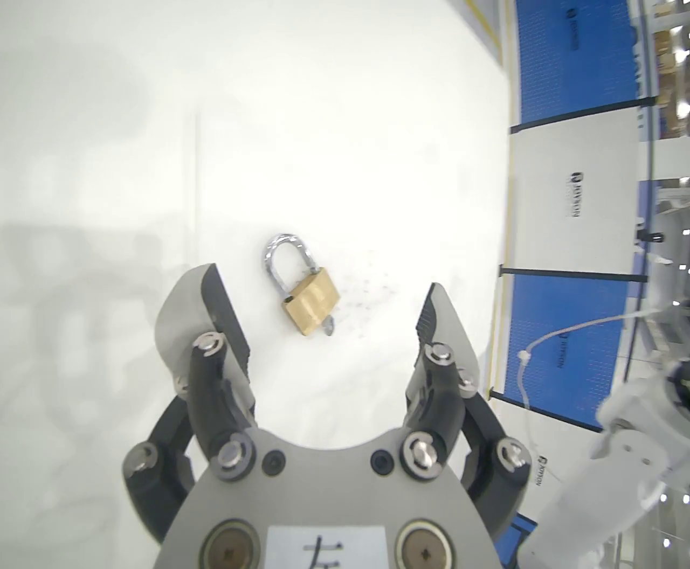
[INFO] the padlock width, estimated: 4.0 cm.
[INFO] the padlock camera depth: 19.6 cm.
